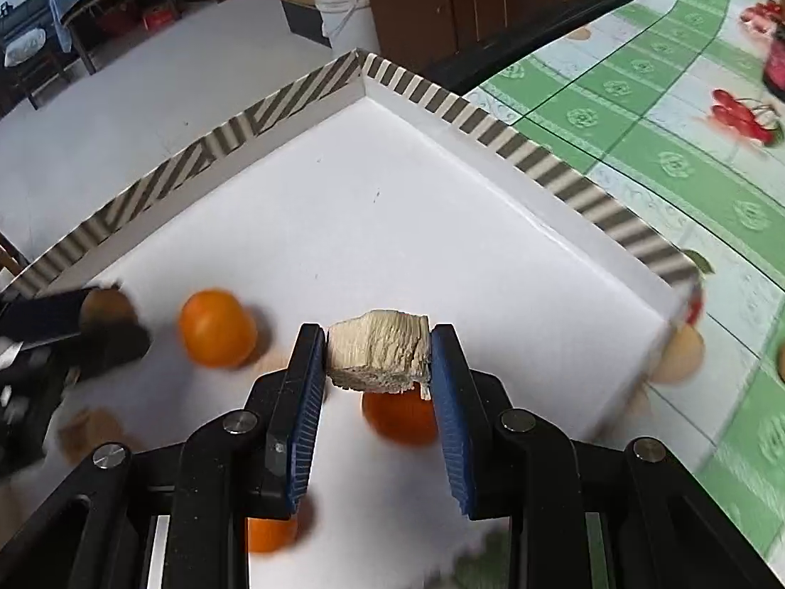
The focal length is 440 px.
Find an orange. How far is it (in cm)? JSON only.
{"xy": [217, 327], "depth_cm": 16.3}
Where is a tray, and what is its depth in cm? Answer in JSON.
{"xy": [401, 192], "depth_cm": 22.6}
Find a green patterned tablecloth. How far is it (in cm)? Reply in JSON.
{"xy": [650, 121], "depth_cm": 24.1}
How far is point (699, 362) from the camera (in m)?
0.144
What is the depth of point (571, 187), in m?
0.176
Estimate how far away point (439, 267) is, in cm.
19.6
